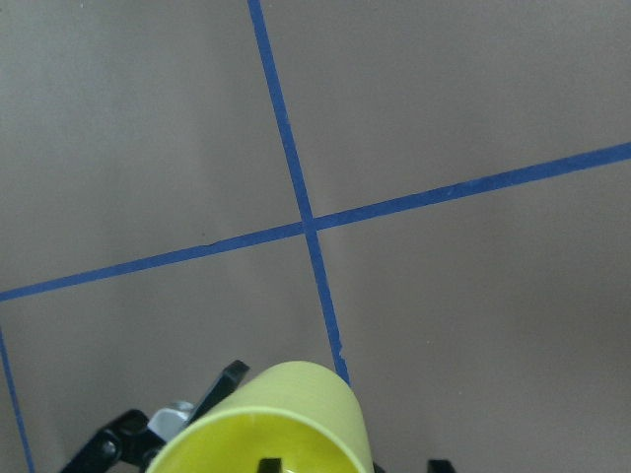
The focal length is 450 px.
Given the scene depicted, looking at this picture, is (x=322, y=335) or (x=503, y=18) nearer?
(x=503, y=18)

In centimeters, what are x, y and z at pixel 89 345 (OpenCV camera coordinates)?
(-23.1, 11.3, 46.3)

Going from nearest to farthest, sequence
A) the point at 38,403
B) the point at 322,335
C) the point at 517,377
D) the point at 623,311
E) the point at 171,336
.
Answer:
the point at 623,311 < the point at 517,377 < the point at 322,335 < the point at 171,336 < the point at 38,403

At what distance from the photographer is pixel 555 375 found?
304 millimetres

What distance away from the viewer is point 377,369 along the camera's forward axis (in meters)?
0.350

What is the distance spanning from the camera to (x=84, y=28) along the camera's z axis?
425 mm

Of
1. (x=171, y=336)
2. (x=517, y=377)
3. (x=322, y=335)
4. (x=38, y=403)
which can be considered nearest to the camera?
(x=517, y=377)

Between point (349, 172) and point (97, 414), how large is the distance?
364 millimetres

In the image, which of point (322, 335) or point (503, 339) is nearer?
point (503, 339)

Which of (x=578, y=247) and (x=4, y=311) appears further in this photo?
(x=4, y=311)

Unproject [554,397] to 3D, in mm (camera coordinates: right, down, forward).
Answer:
(161, 110, 305)

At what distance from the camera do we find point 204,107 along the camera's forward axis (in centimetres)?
38.5

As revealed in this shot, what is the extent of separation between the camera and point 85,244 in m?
0.451

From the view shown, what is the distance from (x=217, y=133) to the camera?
0.383 metres

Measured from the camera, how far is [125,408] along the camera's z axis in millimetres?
452

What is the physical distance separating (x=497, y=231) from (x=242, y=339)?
225 mm

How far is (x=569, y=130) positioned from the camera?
0.287 meters

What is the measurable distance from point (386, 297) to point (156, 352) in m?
0.232

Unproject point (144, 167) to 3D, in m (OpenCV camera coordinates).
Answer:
(-0.156, -0.062, 0.414)

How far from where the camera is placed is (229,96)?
37.5 centimetres

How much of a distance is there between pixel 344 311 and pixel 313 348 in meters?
0.042

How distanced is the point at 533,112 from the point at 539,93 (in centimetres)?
1.3

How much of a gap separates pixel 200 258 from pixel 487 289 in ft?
0.778
